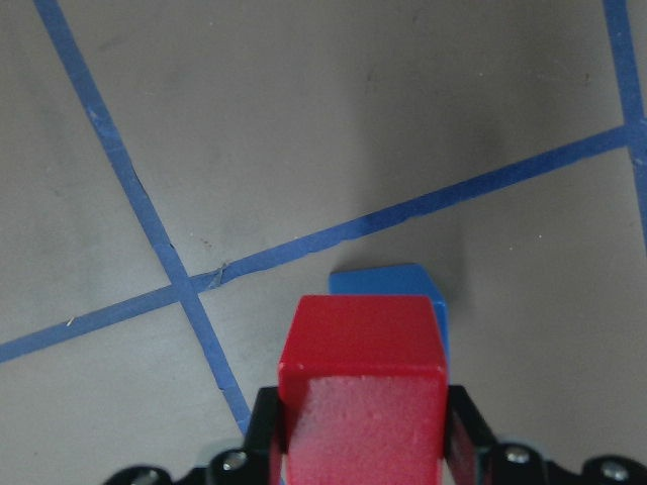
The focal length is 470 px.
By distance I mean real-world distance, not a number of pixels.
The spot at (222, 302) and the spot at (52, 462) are 15 centimetres apart.
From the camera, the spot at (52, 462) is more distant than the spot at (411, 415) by 14 centimetres.
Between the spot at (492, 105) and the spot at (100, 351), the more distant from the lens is the spot at (100, 351).
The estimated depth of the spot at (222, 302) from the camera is 25 centimetres.
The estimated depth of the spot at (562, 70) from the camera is 22 centimetres.
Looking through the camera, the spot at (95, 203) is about 23 centimetres away.
